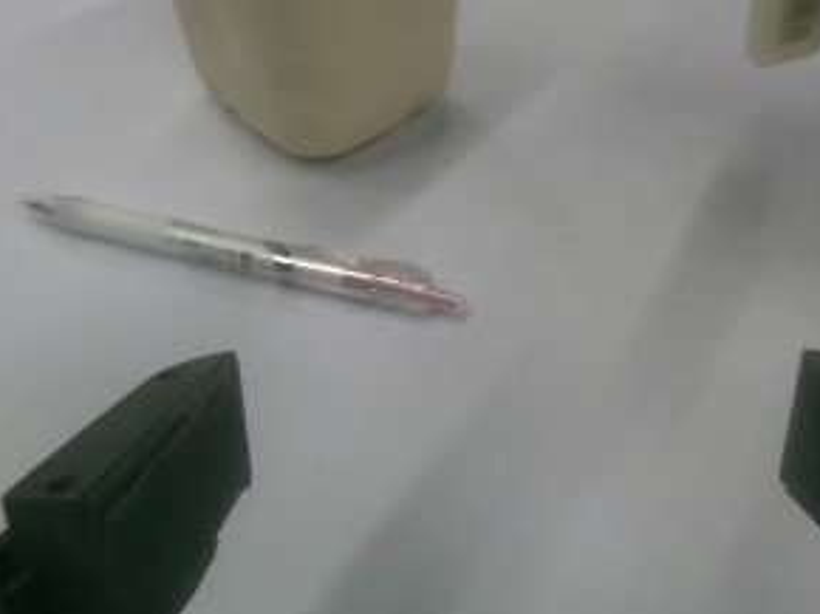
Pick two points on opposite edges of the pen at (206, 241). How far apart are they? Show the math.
True size ≈ 14.7 cm
Edge pixels: (23, 199), (464, 301)
Size in the image = sqrt((464 - 23)^2 + (301 - 199)^2) = 453 px
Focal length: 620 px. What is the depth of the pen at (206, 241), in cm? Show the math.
Distance from the camera = focal length * true size / size in the image = 620 * 14.7 / 453 = 20.1 cm
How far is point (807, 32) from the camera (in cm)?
18.0
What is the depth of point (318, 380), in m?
0.178
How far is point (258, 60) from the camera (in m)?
0.191
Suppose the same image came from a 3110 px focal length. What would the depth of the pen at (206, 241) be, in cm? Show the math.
Distance from the camera = focal length * true size / size in the image = 3110 * 14.7 / 453 = 100.9 cm
